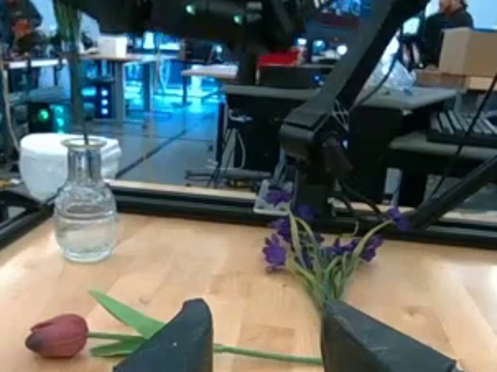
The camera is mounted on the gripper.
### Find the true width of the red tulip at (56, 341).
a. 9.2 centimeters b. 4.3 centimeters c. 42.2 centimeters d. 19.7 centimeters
b. 4.3 centimeters

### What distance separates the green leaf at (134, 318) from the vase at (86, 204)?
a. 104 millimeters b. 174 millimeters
b. 174 millimeters

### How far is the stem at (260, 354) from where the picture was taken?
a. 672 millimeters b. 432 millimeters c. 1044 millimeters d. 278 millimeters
b. 432 millimeters

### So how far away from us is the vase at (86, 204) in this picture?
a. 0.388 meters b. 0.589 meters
b. 0.589 meters

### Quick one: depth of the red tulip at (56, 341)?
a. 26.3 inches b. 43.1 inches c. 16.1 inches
c. 16.1 inches

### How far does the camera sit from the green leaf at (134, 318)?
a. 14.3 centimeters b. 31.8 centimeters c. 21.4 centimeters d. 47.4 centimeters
d. 47.4 centimeters

